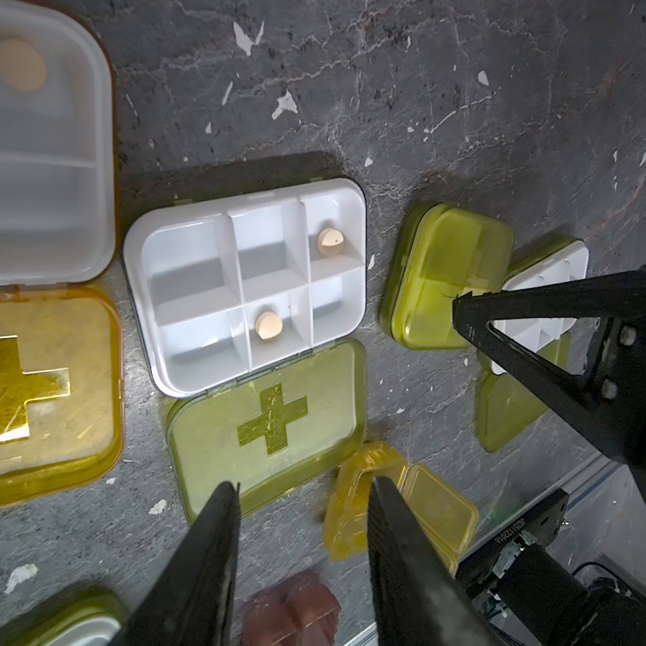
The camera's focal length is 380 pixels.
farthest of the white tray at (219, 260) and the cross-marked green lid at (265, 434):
the cross-marked green lid
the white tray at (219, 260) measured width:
0.089 meters
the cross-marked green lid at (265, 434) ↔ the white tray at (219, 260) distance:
0.087 meters
